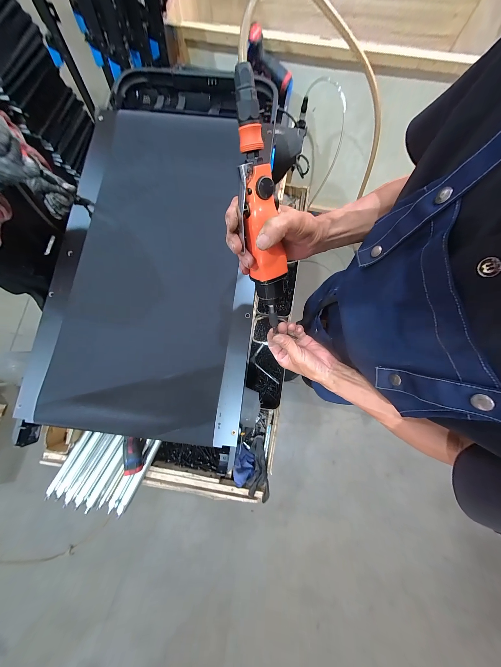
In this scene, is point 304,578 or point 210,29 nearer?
point 210,29

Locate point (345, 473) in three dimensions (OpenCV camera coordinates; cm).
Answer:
(57.9, 85.2, 129.1)

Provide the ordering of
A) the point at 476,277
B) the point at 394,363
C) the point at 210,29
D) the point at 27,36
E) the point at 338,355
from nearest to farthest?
the point at 476,277
the point at 394,363
the point at 338,355
the point at 210,29
the point at 27,36

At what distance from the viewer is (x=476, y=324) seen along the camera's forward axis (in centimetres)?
18.0

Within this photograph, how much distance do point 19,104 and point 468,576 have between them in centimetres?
329.9

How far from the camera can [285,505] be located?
1.298 metres

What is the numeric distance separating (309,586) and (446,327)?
5.234 ft

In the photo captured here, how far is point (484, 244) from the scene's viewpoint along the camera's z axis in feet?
0.543

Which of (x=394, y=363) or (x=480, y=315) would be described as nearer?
(x=480, y=315)

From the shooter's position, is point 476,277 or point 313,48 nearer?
point 476,277

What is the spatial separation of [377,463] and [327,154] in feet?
5.846

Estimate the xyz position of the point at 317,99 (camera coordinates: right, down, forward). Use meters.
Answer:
(0.285, -1.000, 0.907)

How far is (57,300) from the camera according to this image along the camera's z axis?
1.626 feet

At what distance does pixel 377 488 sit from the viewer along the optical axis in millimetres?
1275

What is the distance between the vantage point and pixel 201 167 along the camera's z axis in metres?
0.546

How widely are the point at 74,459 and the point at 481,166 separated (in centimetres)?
108.5

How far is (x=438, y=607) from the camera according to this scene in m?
1.079

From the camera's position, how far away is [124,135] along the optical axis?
54.9 centimetres

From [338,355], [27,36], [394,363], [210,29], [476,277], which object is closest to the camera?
[476,277]

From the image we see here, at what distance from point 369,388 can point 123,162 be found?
771mm

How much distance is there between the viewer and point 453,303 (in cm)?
19.5

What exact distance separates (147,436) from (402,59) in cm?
144.4

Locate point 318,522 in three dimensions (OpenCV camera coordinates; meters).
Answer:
(0.408, 1.135, 1.275)
